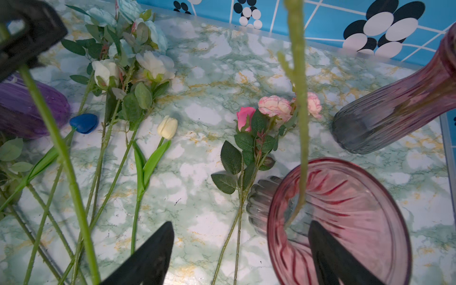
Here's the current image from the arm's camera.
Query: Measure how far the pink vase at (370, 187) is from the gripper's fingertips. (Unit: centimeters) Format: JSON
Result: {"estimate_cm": 10.8}
